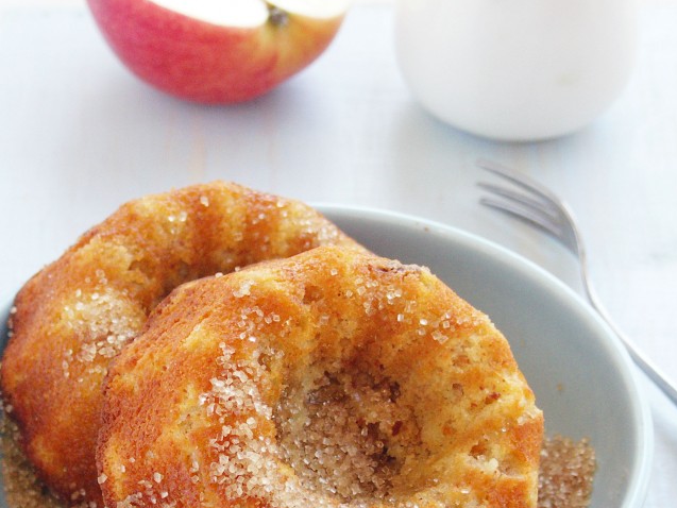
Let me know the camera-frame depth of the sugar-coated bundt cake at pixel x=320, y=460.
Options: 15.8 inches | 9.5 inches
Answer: 15.8 inches
